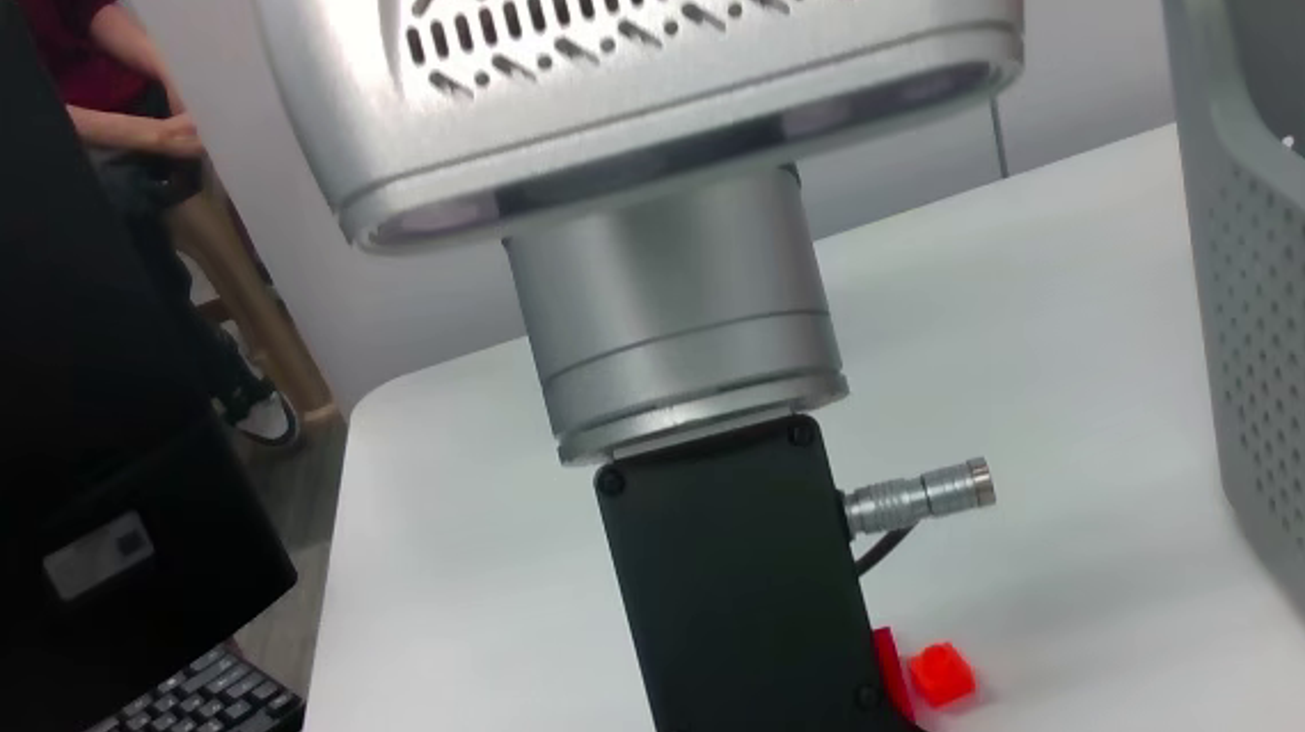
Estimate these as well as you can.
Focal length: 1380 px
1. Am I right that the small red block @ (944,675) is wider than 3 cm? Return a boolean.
false
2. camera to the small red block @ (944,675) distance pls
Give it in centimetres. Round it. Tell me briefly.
43 cm from the camera.
